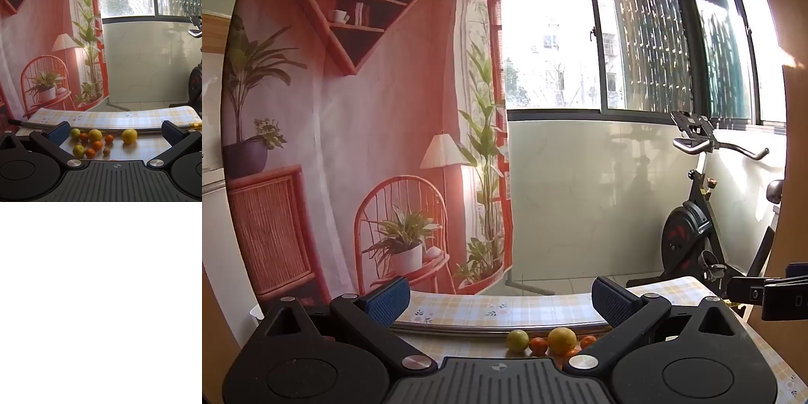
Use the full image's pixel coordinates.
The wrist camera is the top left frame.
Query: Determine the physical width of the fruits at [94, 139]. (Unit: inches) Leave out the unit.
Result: 2
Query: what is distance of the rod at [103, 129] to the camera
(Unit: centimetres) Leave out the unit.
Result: 58
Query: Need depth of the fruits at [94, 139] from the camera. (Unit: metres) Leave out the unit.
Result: 0.51
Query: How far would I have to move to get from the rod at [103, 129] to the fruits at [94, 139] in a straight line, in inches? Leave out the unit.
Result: 3
